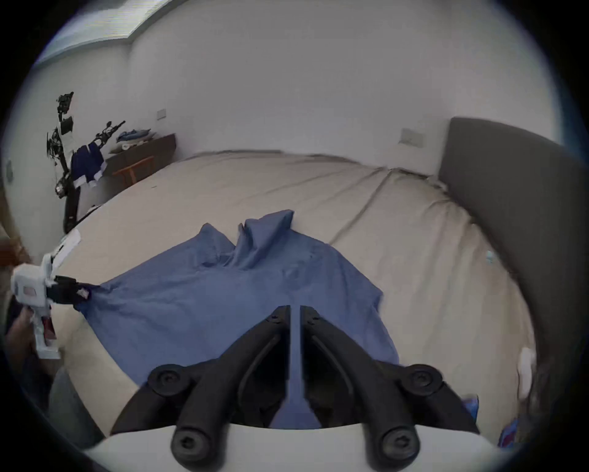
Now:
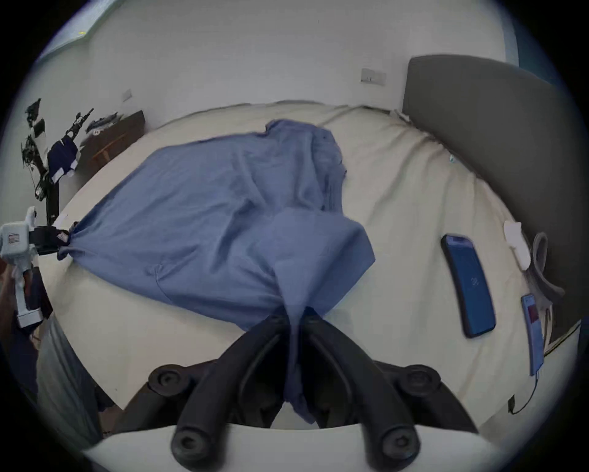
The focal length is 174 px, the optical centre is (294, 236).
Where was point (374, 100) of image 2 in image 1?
[411, 164]
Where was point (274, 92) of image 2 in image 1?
[309, 144]
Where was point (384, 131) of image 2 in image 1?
[425, 222]
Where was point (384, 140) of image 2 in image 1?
[426, 244]
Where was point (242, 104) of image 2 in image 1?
[275, 151]
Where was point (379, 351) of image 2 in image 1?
out of view
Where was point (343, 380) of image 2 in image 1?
on the gripper
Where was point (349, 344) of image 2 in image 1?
on the gripper
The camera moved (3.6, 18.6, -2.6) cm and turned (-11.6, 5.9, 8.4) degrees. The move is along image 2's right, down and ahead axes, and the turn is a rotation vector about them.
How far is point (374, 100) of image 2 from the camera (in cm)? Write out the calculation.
Match in image 1: (411, 164)
Lens distortion: too large to triangulate
Estimated depth ≈ 91.7 cm
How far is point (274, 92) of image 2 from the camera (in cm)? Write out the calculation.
Match in image 1: (309, 144)
Lens distortion: too large to triangulate
Estimated depth ≈ 97.2 cm
